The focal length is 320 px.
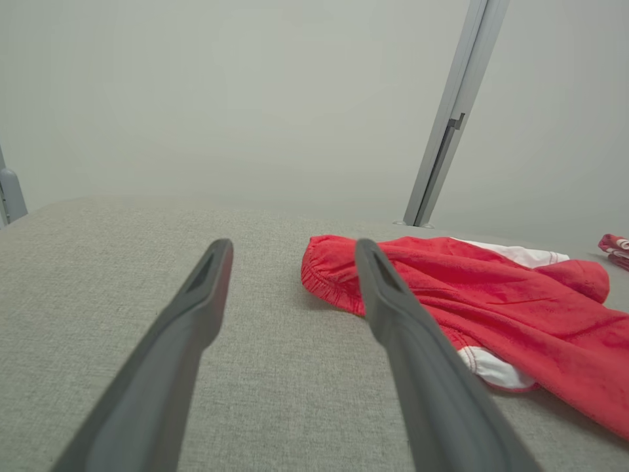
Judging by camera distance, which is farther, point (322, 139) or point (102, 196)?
point (322, 139)

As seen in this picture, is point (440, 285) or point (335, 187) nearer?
point (440, 285)

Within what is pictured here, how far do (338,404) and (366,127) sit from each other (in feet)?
1.96

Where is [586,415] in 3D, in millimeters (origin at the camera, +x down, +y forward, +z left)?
(116, 208, -175)

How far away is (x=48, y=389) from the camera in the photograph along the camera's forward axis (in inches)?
7.53

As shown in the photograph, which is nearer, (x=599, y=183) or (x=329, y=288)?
(x=329, y=288)

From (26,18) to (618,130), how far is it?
126.4cm

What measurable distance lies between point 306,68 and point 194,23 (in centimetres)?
23.4

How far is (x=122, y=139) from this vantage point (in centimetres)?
70.7

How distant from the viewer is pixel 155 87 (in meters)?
0.65

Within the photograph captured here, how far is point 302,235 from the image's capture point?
0.39 metres

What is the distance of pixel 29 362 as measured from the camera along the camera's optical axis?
0.20 metres

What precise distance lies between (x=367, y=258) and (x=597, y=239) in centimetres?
101.4

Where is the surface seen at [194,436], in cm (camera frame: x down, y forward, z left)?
(11.4, 18.1, 6.8)

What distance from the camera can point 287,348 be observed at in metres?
0.24

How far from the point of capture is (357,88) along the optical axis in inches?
25.58

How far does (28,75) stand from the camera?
0.64 metres
